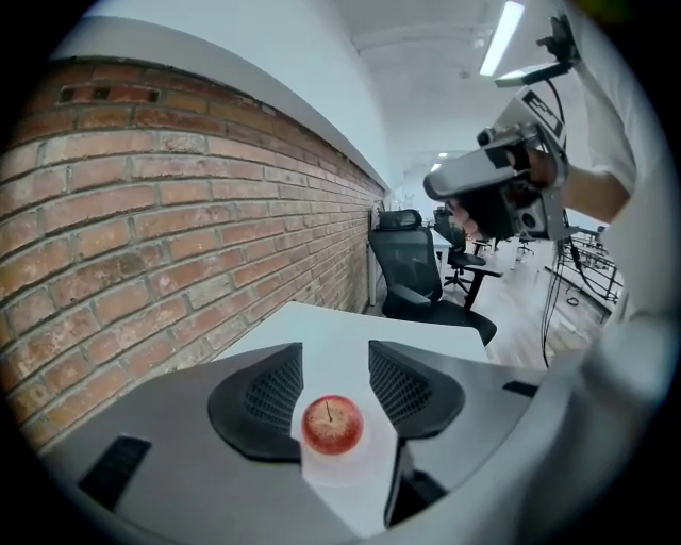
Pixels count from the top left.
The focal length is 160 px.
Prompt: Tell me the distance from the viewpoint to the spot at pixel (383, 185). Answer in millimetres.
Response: 2111mm or so.

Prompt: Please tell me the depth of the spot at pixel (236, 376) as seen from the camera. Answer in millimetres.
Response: Estimated at 52mm.

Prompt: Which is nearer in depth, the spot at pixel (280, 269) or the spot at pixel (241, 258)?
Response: That's the spot at pixel (241, 258).

